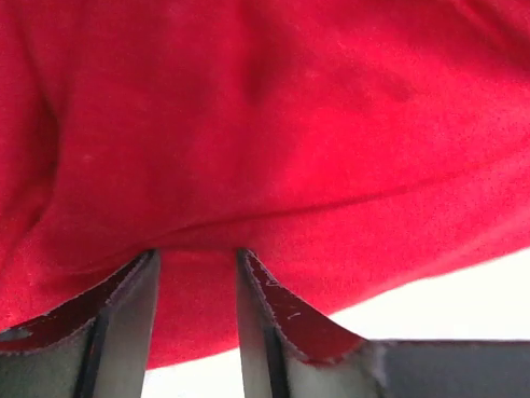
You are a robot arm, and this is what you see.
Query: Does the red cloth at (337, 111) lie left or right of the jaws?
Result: It's right for the red cloth at (337, 111).
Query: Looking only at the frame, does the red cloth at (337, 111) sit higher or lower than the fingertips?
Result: The red cloth at (337, 111) is higher in the frame.
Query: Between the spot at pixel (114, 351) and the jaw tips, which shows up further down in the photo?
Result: The spot at pixel (114, 351) is further down in the photo.
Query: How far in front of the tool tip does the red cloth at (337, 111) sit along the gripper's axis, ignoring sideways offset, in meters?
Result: 0.031 meters along the approach axis.
